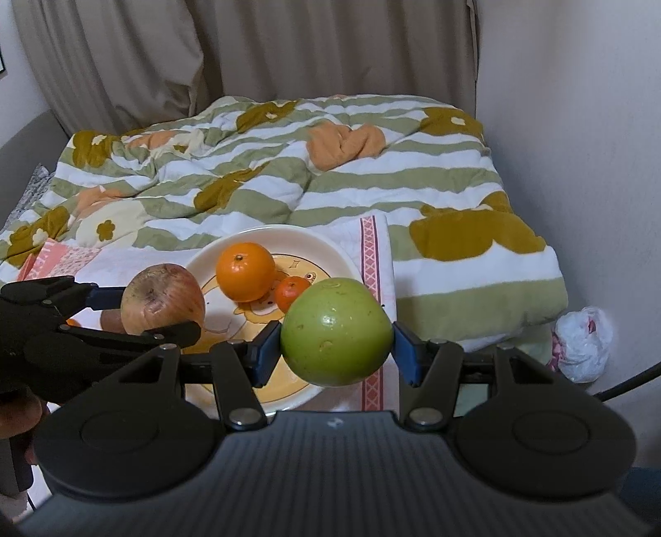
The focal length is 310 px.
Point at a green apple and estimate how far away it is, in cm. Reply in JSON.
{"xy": [336, 336], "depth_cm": 11.7}
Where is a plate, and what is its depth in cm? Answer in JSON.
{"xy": [301, 252], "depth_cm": 32.3}
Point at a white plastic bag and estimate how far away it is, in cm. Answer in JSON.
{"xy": [583, 332], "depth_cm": 46.2}
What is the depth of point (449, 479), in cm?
3.8
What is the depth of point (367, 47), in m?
1.072
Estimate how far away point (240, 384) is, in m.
0.071
